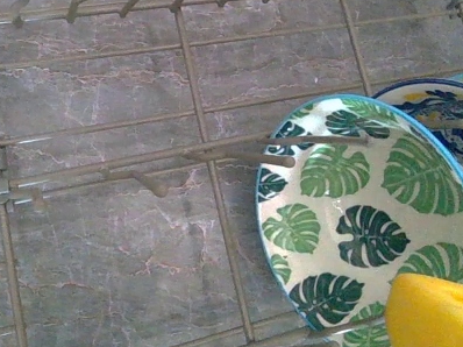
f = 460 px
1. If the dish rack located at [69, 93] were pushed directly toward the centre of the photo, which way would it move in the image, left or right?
right
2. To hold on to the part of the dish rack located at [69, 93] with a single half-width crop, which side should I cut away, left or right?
right
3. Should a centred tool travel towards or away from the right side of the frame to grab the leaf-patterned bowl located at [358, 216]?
towards
